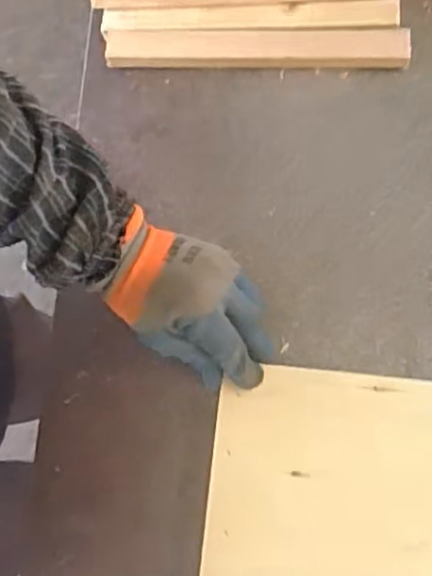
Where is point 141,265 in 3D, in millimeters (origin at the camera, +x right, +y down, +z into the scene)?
(-54, -17, 470)

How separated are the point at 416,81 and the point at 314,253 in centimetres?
19.8

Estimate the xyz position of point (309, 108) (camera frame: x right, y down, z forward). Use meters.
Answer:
(0.089, -0.169, 0.590)

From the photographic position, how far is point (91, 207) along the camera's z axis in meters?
0.439

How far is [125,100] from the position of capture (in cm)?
61.5

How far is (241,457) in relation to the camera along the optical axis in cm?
49.0

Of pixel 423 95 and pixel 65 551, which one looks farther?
pixel 423 95

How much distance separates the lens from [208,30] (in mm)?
603

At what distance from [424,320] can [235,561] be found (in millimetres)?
242

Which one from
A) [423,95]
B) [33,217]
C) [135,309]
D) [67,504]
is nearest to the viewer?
[33,217]

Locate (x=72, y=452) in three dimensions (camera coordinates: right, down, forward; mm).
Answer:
(-117, 134, 533)

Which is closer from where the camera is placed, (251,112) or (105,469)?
(105,469)

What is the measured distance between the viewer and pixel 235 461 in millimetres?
489

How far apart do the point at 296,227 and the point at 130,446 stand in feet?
0.758

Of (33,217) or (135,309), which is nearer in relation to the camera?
(33,217)

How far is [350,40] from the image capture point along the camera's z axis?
583mm

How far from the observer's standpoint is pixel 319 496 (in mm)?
484

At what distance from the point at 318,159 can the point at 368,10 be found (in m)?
0.153

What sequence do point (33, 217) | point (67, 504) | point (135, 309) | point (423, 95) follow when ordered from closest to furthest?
point (33, 217) → point (135, 309) → point (67, 504) → point (423, 95)

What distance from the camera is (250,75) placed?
604mm

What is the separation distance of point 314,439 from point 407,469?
7.3 centimetres

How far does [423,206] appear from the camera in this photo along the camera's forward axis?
54.8 centimetres

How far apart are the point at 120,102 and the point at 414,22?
11.77 inches
